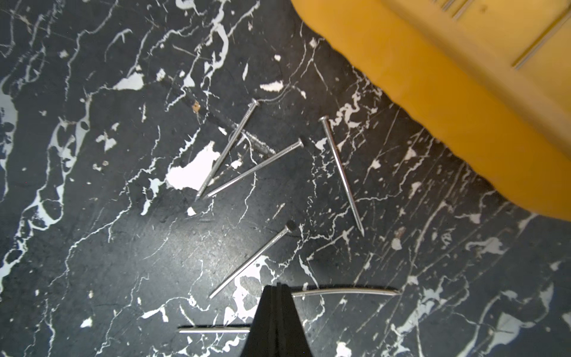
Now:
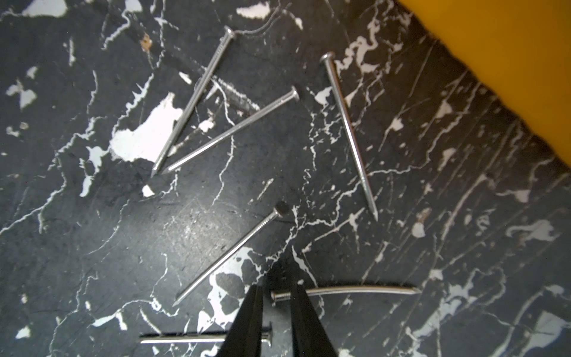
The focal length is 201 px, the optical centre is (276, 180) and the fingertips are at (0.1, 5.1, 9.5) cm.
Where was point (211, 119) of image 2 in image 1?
[240, 159]
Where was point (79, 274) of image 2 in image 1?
[135, 275]
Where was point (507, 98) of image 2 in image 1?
[451, 148]
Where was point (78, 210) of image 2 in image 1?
[138, 225]
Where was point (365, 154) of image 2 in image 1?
[353, 186]
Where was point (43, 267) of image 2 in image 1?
[108, 269]
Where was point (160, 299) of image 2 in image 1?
[196, 297]
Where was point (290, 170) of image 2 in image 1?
[297, 197]
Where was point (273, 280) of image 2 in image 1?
[285, 282]
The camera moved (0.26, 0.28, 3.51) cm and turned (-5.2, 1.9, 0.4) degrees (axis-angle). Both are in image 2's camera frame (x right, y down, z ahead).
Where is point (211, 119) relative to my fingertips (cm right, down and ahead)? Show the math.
Same point in image 1: (240, 159)
Lens distortion: small
Corrected for the turn = (240, 159) rotated by (5.2, -1.9, -0.4) degrees = (232, 140)
Parallax in x = 232 - 211 = 21 px
Pixels from centre = 232 - 276 = -44 px
Depth = (focal length * move right - pixels from centre * move ahead) / parallax = (201 * 0.26 - (-44) * 3.51) / 21 = (52.26 - (-154.44)) / 21 = 206.7 / 21 = 9.8 cm
Right of the camera ≈ -3.2 cm
Down from the camera ≈ -2.8 cm
From the fingertips = (right, down, depth) - fingertips = (-3.2, -2.8, 9.8) - (0.1, 5.1, 9.5) = (-3.3, -7.9, 0.3) cm
Is that point where the fingertips would close? no
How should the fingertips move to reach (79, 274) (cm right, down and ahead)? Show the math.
Same point in image 1: (135, 275)
Lens distortion: small
Corrected for the turn = (135, 275) rotated by (5.2, -1.9, -0.4) degrees = (131, 256)
Parallax in x = 131 - 79 = 52 px
Pixels from centre = 131 - 276 = -145 px
Depth = (focal length * move right - pixels from centre * move ahead) / parallax = (201 * 0.26 - (-145) * 3.51) / 52 = (52.26 - (-508.95)) / 52 = 561.21 / 52 = 10.8 cm
Right of the camera ≈ -10.6 cm
Down from the camera ≈ 4.7 cm
From the fingertips = (right, down, depth) - fingertips = (-10.6, 4.7, 10.8) - (0.1, 5.1, 9.5) = (-10.7, -0.4, 1.3) cm
Is that point where the fingertips would close? no
